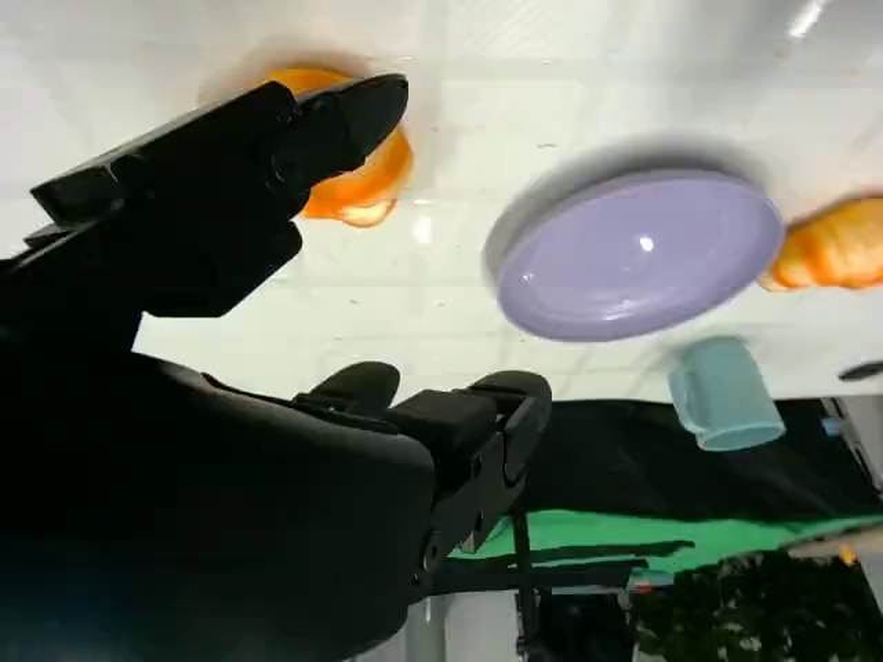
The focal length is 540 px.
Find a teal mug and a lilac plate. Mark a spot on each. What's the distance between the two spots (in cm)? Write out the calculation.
Teal mug: pixel (723, 395), depth ≈ 52.1 cm
Lilac plate: pixel (635, 255), depth ≈ 40.6 cm
Offset in the image plane ≈ 17.3 cm
Depth offset = 52.1 − 40.6 = 11.5 cm
Total distance = √(offset in the image plane² + depth offset²) = √(17.3² + 11.5²) = 20.8 cm
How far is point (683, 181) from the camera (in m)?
0.31
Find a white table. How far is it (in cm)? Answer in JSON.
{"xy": [413, 288], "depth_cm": 42.2}
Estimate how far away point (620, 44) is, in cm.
25.7
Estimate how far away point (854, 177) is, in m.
0.35
